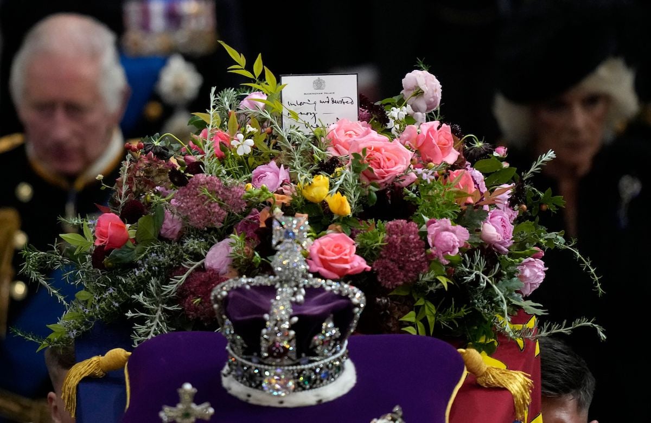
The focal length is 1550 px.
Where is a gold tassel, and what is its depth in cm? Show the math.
Location: (90, 370)
Edges: (61, 397), (122, 348)
Span in pixels = √((122 − 61)² + (397 − 348)²) = 78 px
Actual span ≈ 14.1 cm
Distance = focal length × actual span ÷ span in pixels = 1550 × 14.1 ÷ 78 = 280.2 cm
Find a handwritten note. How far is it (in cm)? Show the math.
Location: (319, 98)
Edges: (282, 103), (357, 94)
Span in pixels = √((357 − 282)² + (103 − 94)²) = 76 px
Actual span ≈ 14.6 cm
Distance = focal length × actual span ÷ span in pixels = 1550 × 14.6 ÷ 76 = 297.8 cm
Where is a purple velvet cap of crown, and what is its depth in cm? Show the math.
Location: (306, 314)
Edges: (225, 314), (353, 315)
Span in pixels = √((353 − 225)² + (315 − 314)²) = 128 px
Actual span ≈ 20.1 cm
Distance = focal length × actual span ÷ span in pixels = 1550 × 20.1 ÷ 128 = 243.4 cm
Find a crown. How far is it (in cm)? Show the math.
Location: (287, 328)
Edges: (286, 217), (287, 406)
Span in pixels = √((287 − 286)² + (406 − 217)²) = 189 px
Actual span ≈ 29.8 cm
Distance = focal length × actual span ÷ span in pixels = 1550 × 29.8 ÷ 189 = 244.4 cm
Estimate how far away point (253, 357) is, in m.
2.451
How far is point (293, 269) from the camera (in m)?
2.445
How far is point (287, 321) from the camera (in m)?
2.403
